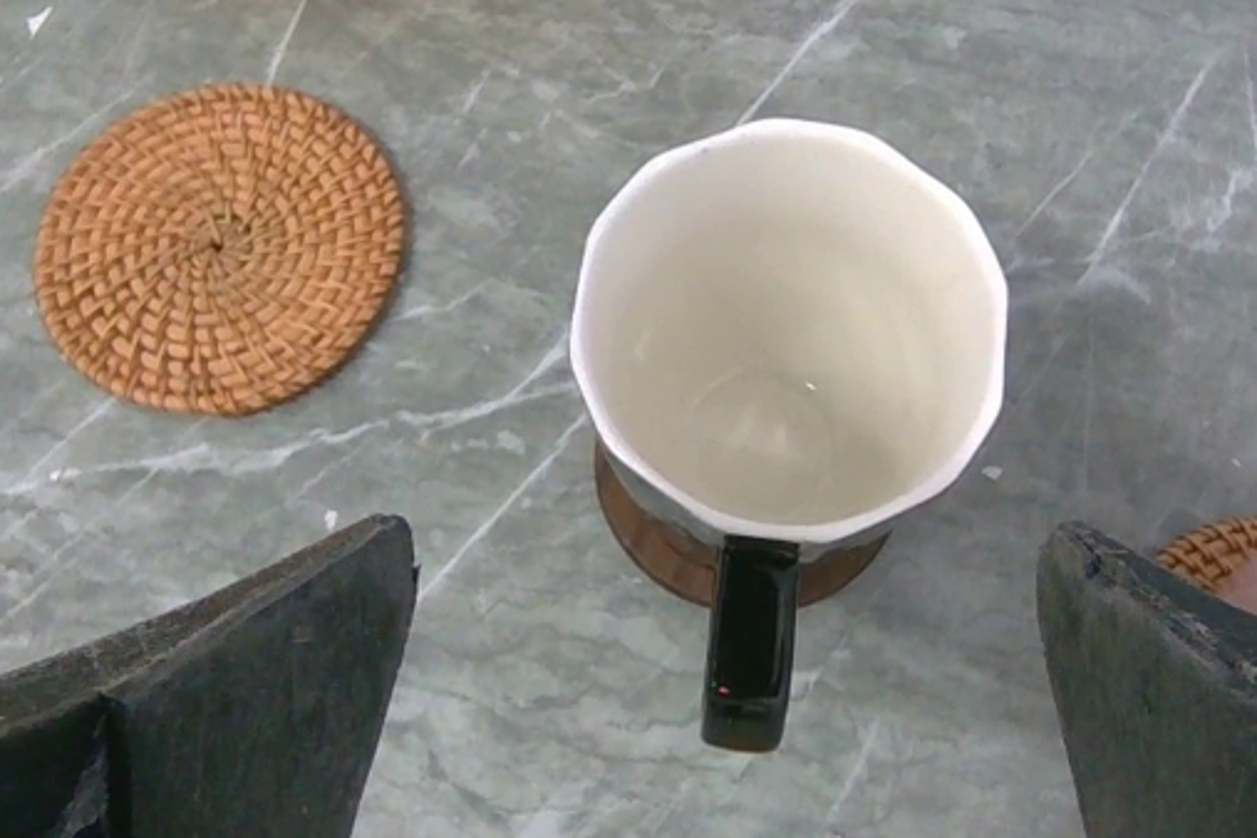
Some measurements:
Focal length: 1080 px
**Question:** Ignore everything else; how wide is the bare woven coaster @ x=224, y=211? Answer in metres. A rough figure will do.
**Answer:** About 0.11 metres.

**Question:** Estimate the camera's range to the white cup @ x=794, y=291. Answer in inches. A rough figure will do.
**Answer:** About 10 inches.

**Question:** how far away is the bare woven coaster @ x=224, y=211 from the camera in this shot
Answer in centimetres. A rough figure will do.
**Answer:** About 32 centimetres.

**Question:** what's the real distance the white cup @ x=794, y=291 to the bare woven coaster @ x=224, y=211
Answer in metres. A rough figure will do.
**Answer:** About 0.18 metres.

